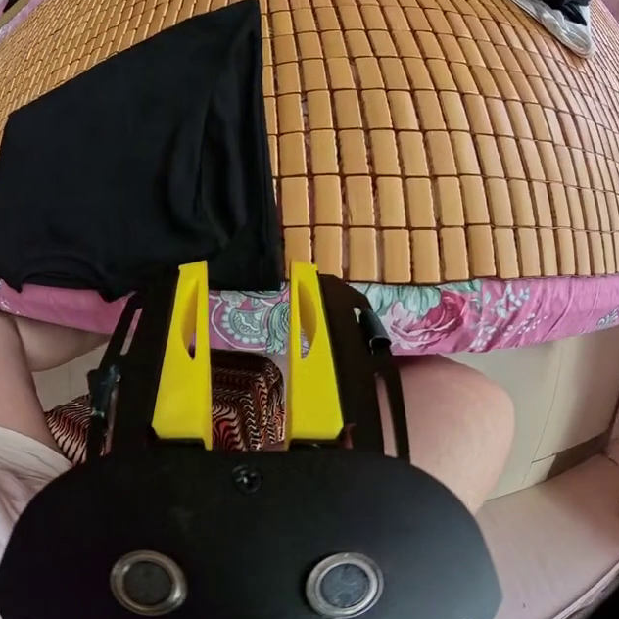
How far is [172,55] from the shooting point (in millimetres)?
190

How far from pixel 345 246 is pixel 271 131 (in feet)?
0.394

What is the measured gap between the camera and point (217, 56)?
18.9 cm

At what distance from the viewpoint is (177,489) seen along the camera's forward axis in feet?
0.144

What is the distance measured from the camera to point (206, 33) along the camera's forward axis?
18.6 cm

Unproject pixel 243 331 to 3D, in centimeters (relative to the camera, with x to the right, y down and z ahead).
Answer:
(-5.6, 2.0, 23.0)

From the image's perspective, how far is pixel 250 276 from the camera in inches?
8.36

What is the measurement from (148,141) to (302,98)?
161 mm

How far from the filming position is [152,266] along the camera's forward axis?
22.3 centimetres

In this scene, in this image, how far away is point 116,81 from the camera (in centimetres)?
19.6

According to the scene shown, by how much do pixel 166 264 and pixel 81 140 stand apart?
21.1cm

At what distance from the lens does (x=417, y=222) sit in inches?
8.27

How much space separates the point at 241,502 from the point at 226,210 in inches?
8.31

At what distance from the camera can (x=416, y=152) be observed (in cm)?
20.3

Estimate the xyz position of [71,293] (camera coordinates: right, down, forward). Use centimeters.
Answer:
(-27.6, -0.8, 24.2)

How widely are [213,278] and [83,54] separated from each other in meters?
0.467

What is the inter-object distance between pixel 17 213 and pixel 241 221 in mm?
349

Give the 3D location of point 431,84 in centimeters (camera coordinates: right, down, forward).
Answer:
(12.9, -19.9, 19.3)
